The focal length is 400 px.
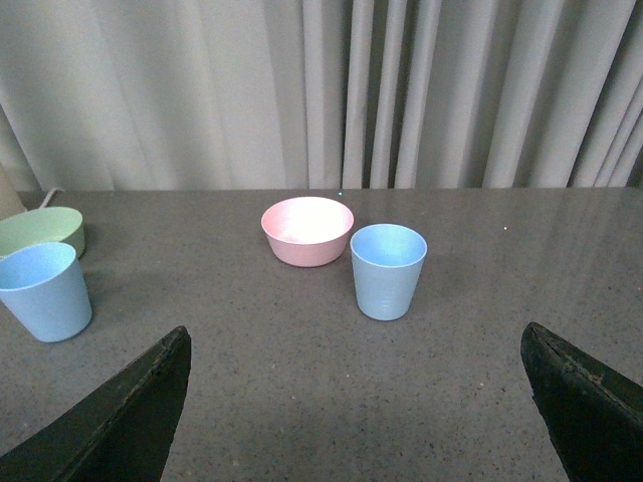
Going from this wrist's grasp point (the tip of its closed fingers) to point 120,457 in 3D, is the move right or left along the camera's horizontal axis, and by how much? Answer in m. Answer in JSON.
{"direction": "left", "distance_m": 0.043}

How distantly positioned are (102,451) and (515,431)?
0.338 m

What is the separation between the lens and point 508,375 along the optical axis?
1.191 ft

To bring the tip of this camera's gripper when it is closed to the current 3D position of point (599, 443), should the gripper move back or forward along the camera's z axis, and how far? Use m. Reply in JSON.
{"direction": "back", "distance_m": 0.025}

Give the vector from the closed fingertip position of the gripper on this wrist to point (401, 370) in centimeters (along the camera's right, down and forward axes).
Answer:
(6.6, 9.3, 26.9)

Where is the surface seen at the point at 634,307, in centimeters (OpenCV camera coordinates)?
(34.3, 6.8, 43.5)

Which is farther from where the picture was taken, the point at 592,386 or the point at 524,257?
the point at 524,257

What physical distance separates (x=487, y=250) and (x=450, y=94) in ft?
0.844

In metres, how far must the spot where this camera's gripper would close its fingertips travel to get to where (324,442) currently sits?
0.251

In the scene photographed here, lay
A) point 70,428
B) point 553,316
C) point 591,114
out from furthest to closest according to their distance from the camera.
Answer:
point 591,114
point 553,316
point 70,428

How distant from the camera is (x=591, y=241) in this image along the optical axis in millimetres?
547

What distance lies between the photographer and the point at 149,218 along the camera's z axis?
2.033 ft

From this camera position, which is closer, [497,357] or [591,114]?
[497,357]

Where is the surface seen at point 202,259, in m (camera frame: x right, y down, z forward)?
(-0.157, 0.018, 0.526)

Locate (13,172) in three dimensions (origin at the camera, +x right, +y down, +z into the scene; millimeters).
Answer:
(-559, -134, 719)

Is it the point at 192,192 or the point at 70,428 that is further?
the point at 192,192

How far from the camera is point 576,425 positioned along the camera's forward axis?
0.265ft

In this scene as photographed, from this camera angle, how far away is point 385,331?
16.15 inches

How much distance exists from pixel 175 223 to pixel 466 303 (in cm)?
42.8

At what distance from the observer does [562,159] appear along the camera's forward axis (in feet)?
2.136

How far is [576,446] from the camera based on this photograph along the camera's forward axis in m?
0.081

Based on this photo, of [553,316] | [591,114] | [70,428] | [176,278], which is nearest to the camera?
[70,428]

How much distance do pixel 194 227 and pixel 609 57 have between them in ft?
2.069

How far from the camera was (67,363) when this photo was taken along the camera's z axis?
1.260 feet

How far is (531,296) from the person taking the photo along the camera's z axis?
0.453 meters

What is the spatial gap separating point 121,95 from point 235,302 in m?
0.408

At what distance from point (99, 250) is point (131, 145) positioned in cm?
21.9
